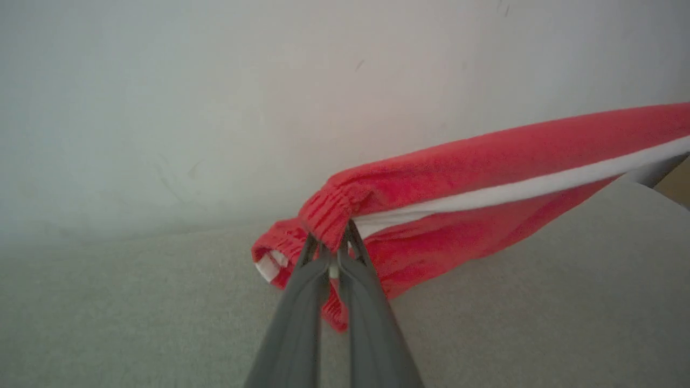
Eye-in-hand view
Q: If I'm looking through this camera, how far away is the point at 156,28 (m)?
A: approximately 0.222 meters
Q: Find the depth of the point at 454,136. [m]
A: approximately 0.391 meters
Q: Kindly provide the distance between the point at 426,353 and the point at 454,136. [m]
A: approximately 0.295 meters
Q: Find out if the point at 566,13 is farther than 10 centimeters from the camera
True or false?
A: true
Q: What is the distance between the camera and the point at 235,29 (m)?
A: approximately 0.238 meters
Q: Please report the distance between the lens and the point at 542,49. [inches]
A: approximately 13.0 inches
